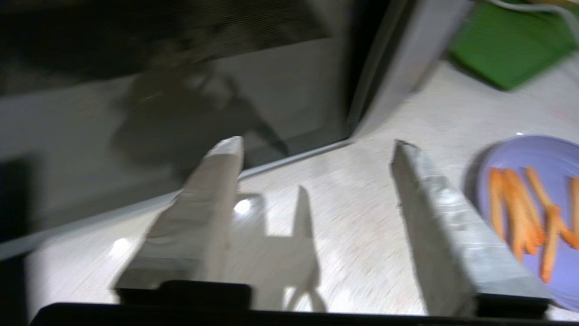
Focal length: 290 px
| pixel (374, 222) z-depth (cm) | 30 |
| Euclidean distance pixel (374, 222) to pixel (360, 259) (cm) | 4 |
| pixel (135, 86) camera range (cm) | 15 |
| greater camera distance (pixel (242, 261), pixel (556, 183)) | pixel (556, 183) |
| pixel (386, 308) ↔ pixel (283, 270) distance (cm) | 10 |
